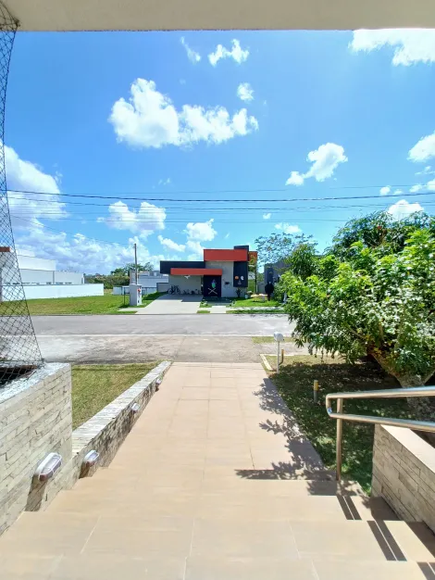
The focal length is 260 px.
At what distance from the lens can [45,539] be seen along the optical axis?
155cm

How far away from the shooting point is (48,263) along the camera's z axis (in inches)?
1654

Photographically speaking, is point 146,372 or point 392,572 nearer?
point 392,572

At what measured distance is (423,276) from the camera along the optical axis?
169 inches

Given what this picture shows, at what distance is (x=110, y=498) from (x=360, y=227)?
24.1ft

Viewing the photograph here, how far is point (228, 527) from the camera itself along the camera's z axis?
170cm

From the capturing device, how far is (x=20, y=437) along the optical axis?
1870mm

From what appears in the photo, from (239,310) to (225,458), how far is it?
15600 mm

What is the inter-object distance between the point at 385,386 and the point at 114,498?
603 cm

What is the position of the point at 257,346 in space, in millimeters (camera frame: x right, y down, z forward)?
(1516, 2109, 9750)

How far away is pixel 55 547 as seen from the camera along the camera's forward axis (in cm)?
147

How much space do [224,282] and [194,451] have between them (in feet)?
80.1

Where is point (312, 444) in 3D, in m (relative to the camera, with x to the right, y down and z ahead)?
(1.37, 2.22, 3.73)

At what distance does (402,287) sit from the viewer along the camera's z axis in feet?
13.7

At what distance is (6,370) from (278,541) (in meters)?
2.47

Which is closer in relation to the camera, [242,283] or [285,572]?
[285,572]

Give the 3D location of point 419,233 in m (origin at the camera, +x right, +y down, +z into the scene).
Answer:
(3.41, -0.96, 4.37)

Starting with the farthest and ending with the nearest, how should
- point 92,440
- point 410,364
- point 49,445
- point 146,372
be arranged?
point 146,372, point 410,364, point 92,440, point 49,445

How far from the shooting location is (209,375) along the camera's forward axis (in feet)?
21.3

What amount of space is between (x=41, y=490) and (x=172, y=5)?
3894mm

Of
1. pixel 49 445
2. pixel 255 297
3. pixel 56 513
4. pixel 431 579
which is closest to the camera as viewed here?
pixel 431 579

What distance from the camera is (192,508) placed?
6.91ft

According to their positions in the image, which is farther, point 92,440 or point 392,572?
point 92,440
